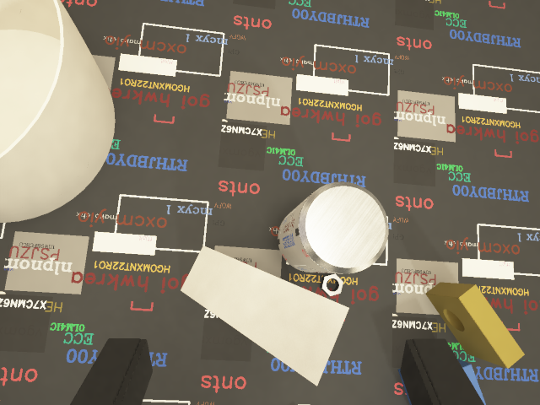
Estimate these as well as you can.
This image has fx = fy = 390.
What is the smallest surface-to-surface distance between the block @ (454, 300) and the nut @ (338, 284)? 90 millimeters.
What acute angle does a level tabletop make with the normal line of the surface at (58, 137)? 1°.
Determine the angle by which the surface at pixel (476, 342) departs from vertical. 0°.
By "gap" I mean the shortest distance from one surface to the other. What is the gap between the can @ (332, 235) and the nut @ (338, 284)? 6 millimeters.
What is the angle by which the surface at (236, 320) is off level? 56°.
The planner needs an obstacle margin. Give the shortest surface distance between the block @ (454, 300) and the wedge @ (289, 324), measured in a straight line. 130 millimeters.
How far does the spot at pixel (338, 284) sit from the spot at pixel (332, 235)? 125 millimeters.
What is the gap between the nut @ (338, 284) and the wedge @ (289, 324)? 20 millimeters.
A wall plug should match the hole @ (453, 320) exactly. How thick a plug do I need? 25 millimeters.
